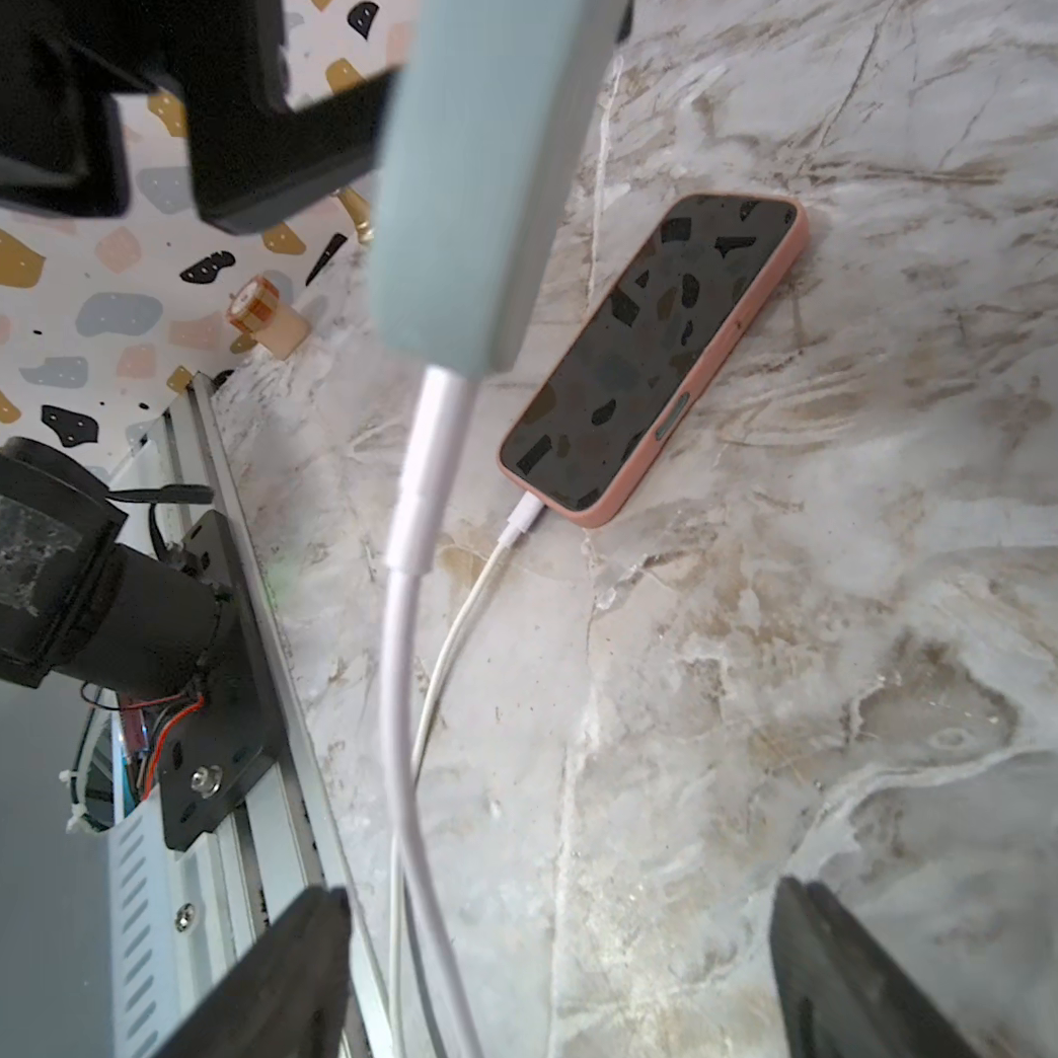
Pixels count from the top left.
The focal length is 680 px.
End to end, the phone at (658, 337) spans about 5.8 inches.
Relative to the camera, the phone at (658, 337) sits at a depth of 10.9 inches.
